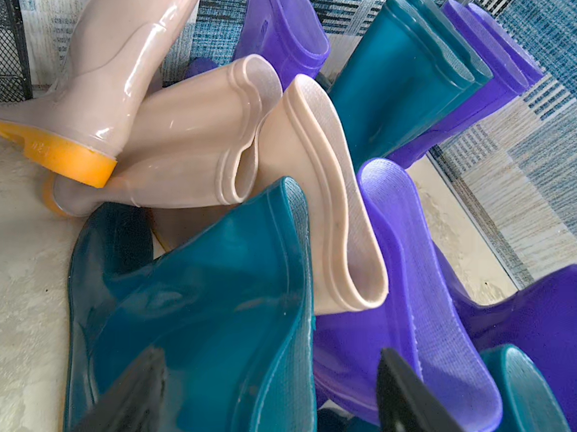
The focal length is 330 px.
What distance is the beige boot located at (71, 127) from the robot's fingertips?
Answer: Approximately 278 millimetres.
